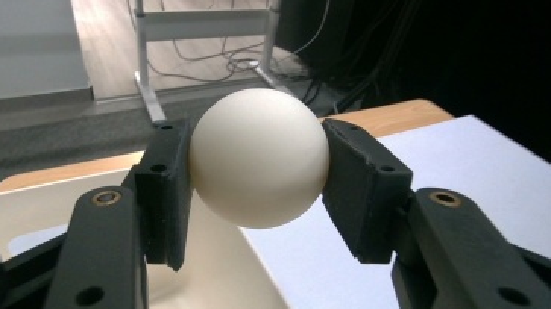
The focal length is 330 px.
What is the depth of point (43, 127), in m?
1.60
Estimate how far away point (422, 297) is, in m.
0.07
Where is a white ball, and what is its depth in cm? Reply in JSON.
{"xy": [258, 155], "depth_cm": 10.1}
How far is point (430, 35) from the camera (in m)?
1.43
